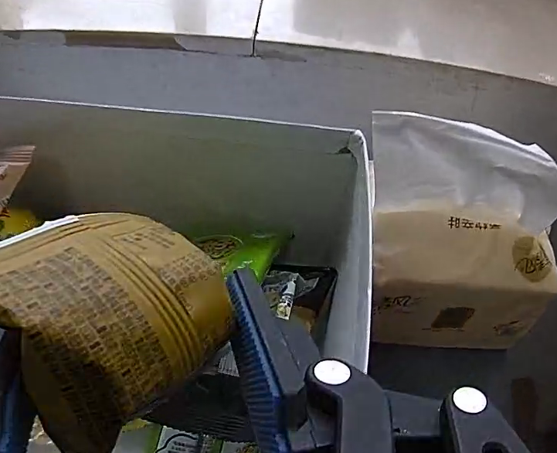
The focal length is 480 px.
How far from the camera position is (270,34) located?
30.8 cm

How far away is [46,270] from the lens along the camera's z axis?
0.086m

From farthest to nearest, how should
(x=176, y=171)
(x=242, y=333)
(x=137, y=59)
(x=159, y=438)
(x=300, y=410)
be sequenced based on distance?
(x=137, y=59), (x=176, y=171), (x=159, y=438), (x=242, y=333), (x=300, y=410)

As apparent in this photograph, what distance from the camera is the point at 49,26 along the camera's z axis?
1.001 feet

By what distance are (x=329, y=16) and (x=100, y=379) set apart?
325mm

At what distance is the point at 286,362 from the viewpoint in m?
0.091

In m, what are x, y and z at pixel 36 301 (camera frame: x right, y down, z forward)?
(-0.043, 0.015, 0.079)

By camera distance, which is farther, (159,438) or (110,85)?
(110,85)

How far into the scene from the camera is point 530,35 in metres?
0.361

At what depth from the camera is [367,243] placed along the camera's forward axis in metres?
0.210

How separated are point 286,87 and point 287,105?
1.4 cm

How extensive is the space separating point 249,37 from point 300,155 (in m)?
0.098

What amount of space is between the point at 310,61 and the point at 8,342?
0.275 m

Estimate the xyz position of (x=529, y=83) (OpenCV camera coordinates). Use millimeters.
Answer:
(193, -93, 307)

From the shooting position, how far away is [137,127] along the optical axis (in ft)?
0.869

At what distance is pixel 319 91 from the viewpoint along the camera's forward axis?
0.325m

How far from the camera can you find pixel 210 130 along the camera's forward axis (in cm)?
26.3

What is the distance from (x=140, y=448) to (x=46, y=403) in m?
0.188

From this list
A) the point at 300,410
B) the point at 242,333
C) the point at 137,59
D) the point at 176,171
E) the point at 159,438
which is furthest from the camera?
the point at 137,59

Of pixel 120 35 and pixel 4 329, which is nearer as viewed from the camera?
pixel 4 329

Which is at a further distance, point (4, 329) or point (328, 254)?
point (328, 254)

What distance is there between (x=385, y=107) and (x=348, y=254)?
0.432 feet

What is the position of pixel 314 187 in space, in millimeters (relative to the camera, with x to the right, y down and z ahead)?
(21, -22, 280)
